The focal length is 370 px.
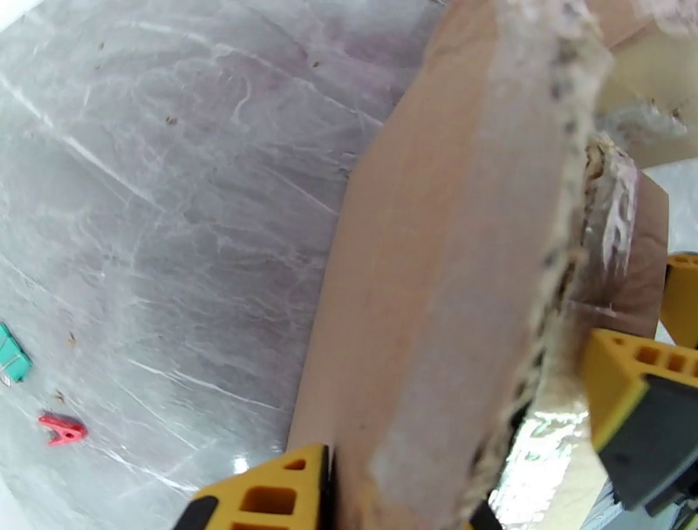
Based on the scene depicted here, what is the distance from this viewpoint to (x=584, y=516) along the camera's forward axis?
11.3cm

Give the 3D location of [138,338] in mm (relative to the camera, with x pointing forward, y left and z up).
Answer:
(235, 148, -48)

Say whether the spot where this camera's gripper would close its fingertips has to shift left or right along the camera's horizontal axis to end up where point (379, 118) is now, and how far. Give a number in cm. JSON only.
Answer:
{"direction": "right", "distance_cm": 2.6}

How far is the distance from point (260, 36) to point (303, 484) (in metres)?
0.293

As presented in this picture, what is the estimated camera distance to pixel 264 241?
0.246 metres

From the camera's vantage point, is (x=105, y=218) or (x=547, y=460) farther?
(x=105, y=218)

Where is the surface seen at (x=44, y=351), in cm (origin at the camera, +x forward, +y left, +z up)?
(22.1, 24.8, -6.6)

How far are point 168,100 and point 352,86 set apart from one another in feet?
0.460

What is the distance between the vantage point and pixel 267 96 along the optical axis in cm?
24.2

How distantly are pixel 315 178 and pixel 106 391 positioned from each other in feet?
0.760

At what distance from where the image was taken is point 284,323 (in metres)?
0.251

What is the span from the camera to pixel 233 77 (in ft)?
0.777

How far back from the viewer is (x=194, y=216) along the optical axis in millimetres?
238

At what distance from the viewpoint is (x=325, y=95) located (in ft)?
0.814

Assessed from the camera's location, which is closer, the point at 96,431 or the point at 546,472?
the point at 546,472

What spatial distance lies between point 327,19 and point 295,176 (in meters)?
0.142

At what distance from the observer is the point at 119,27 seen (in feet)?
0.709

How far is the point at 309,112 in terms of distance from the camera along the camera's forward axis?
247 mm

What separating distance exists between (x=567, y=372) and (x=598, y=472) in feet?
0.210

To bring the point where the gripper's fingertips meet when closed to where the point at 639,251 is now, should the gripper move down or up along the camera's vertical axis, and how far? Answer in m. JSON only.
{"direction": "up", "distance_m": 0.057}

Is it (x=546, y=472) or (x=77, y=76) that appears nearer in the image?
(x=546, y=472)

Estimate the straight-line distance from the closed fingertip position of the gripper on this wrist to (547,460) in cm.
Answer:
8.3

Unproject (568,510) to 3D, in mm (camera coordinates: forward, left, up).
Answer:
(112, -104, -108)

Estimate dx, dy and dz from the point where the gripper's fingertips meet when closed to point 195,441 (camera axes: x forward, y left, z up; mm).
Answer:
(154, 115, -81)

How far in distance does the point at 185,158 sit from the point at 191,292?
0.314 ft
